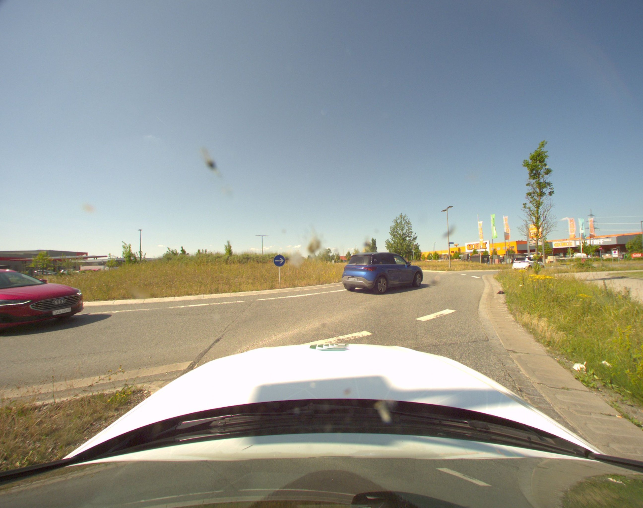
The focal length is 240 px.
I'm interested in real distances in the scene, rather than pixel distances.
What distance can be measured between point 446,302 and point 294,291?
5939 mm

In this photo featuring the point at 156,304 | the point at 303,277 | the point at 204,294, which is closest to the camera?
the point at 156,304

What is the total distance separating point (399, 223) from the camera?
51.6 m

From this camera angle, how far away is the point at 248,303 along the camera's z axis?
25.9 ft

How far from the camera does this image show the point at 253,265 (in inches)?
623

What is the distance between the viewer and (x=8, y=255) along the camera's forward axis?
75.7m

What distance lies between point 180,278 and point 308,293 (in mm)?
7846

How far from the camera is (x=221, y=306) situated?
7.46 metres

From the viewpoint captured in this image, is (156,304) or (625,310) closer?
(625,310)

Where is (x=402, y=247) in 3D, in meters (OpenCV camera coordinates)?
(15.78, -1.01, 49.29)

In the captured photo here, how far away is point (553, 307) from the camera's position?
5.70m

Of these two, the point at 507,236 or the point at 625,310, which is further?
the point at 507,236

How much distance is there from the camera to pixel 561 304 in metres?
6.10

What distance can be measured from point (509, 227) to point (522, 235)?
42145 mm

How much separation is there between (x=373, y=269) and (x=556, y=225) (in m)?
8.93

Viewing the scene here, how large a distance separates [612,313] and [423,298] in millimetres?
4081

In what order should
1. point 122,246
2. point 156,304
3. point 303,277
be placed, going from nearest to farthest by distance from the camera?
point 156,304 → point 303,277 → point 122,246

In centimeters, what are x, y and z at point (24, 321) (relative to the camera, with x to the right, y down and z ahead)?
(-698, 158, 557)

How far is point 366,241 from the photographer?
3007 inches

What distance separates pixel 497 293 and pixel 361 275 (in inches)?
191

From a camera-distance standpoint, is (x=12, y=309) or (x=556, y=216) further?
(x=556, y=216)

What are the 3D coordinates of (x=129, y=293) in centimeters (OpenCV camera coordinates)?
(-777, 161, 952)

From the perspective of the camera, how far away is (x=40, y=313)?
19.3 ft
